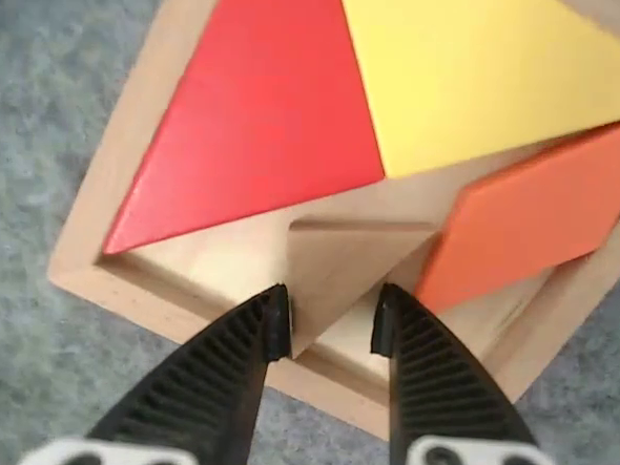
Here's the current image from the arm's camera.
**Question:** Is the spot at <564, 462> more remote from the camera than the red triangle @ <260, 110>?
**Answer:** yes

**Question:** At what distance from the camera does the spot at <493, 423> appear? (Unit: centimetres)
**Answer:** 8.0 cm

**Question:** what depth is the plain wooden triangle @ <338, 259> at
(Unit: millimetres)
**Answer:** 113 mm

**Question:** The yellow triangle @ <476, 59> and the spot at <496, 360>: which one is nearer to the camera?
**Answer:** the yellow triangle @ <476, 59>

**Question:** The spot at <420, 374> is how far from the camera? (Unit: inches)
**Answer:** 3.6 in

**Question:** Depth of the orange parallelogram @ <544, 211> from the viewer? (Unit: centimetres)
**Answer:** 10.7 cm

